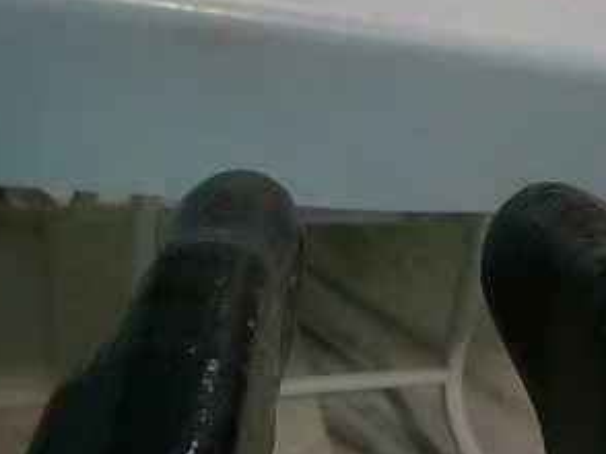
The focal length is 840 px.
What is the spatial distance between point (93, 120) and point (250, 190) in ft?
0.163

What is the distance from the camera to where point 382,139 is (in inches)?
6.26

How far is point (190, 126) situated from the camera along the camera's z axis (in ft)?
0.481

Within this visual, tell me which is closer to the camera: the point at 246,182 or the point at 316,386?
the point at 246,182

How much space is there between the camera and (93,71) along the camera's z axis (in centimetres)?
13.4

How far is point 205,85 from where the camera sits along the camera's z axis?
0.141 meters

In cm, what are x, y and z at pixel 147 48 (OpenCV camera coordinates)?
(-2.5, -2.9, 13.3)

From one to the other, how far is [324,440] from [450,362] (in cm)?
18.3

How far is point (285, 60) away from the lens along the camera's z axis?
0.141 meters

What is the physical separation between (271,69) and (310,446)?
867 millimetres

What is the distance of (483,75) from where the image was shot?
6.07 inches

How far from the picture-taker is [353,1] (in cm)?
14.7

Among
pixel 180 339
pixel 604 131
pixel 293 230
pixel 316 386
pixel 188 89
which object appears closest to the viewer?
pixel 180 339

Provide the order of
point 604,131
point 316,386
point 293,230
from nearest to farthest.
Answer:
point 293,230 < point 604,131 < point 316,386

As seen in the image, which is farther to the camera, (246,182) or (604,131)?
(604,131)

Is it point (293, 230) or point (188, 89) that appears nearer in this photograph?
point (293, 230)

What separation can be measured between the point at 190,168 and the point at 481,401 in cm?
97.7

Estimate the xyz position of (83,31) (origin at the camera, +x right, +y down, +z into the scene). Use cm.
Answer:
(-3.4, -3.0, 12.9)

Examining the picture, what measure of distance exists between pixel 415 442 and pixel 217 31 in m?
0.928

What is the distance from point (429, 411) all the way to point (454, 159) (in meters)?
0.912

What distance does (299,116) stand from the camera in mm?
150

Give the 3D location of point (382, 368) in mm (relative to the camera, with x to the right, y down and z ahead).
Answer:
(99, 174, 1048)

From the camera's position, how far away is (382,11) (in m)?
0.147
